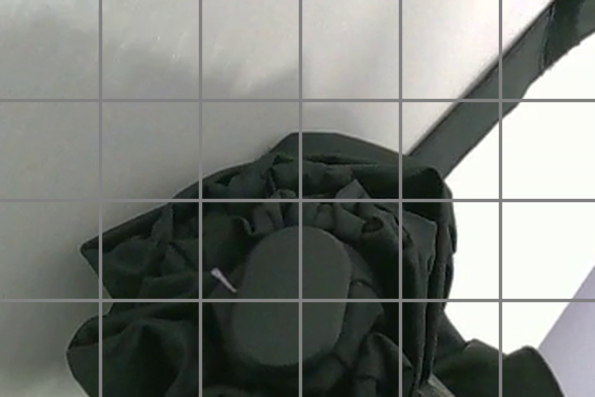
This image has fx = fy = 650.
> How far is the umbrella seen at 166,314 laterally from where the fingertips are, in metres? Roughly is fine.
Left by 0.02 m
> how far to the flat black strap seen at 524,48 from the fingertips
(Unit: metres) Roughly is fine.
0.13 m
